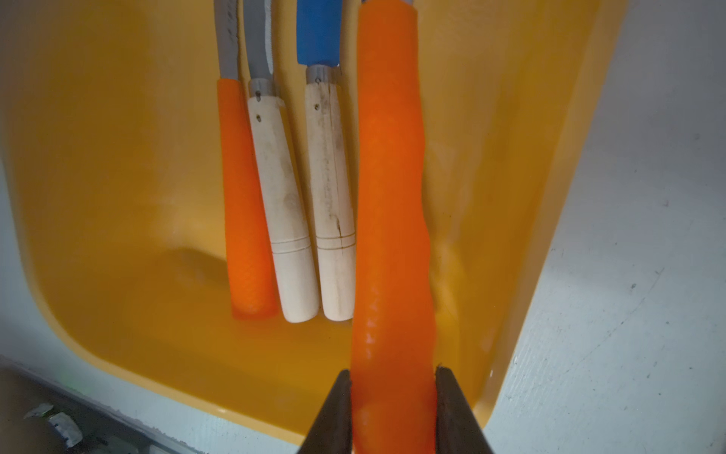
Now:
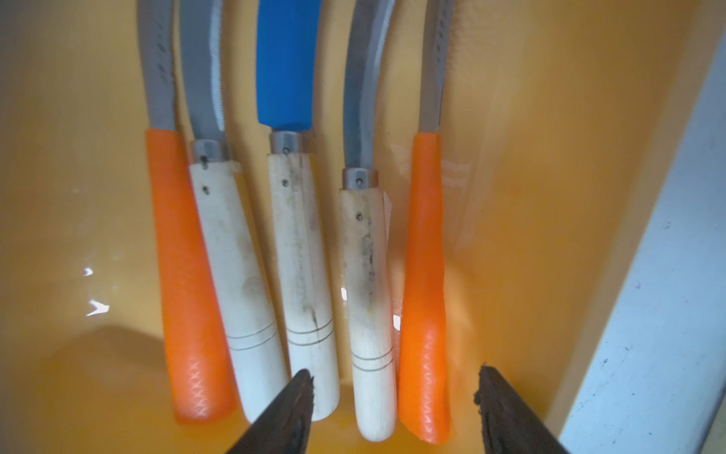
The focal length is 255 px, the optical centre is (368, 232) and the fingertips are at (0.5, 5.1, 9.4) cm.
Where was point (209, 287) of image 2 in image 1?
[259, 203]
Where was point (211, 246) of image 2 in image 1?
[261, 165]
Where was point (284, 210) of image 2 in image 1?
[316, 131]
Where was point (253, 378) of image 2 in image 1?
[291, 279]
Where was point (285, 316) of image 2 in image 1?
[315, 224]
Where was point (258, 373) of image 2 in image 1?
[294, 276]
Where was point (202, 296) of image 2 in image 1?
[254, 211]
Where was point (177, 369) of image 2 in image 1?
[235, 272]
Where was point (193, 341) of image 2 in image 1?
[247, 249]
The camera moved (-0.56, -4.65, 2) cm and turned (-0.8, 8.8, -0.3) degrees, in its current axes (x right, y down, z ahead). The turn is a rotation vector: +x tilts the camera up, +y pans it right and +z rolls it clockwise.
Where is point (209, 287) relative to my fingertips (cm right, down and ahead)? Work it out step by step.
Same point in image 1: (259, 203)
Lens distortion: small
With the camera's turn undone = (259, 203) rotated by (0.8, -8.8, 0.3) degrees = (209, 196)
Parallax in y = 196 - 287 = -91 px
Pixels from centre = 196 - 232 = -36 px
Depth = (focal length * move down - pixels from centre * move ahead) / parallax = (255 * (-4.65) - (-36) * 2) / (-91) = (-1185.75 - (-72)) / (-91) = -1113.75 / (-91) = 12.2 cm
Right of the camera: about -7.6 cm
Down from the camera: about 2.5 cm
Offset = (right, down, depth) - fingertips = (-7.6, 2.5, 12.2) - (0.5, 5.1, 9.4) = (-8.1, -2.6, 2.8) cm
Would closing now pinch that exact spot? no
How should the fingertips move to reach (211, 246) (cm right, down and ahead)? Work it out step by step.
Same point in image 1: (261, 165)
Lens distortion: small
With the camera's turn undone = (261, 165) rotated by (0.8, -8.8, 0.3) degrees = (211, 155)
Parallax in y = 155 - 246 = -91 px
Pixels from centre = 155 - 232 = -77 px
Depth = (focal length * move down - pixels from centre * move ahead) / parallax = (255 * (-4.65) - (-77) * 2) / (-91) = (-1185.75 - (-154)) / (-91) = -1031.75 / (-91) = 11.3 cm
Right of the camera = (x - centre x) * depth / focal length = (211 - 368) * 11.3 / 255 = -7.0 cm
Down from the camera = (y - centre y) * depth / focal length = (246 - 232) * 11.3 / 255 = 0.6 cm
Offset = (right, down, depth) - fingertips = (-7.0, 0.6, 11.3) - (0.5, 5.1, 9.4) = (-7.5, -4.5, 1.9) cm
Would closing now pinch that exact spot? no
